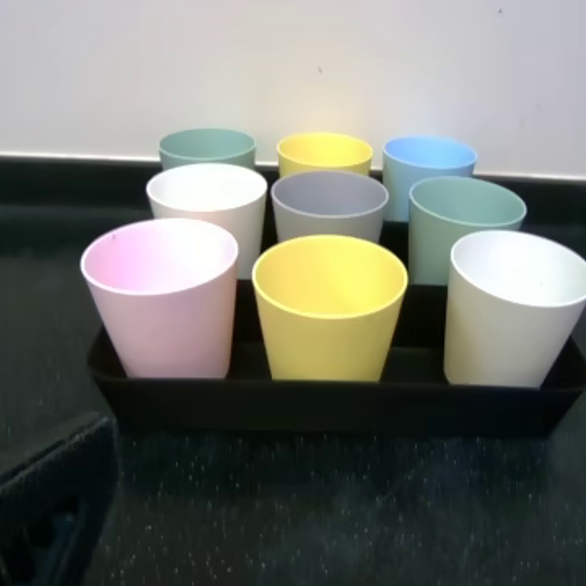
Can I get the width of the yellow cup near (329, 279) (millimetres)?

66 millimetres

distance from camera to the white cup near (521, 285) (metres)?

0.297 metres

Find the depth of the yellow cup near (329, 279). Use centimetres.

29.2 centimetres

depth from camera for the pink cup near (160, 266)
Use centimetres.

28.3 centimetres

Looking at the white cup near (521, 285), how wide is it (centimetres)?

6.3 centimetres

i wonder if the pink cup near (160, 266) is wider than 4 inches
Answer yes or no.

no

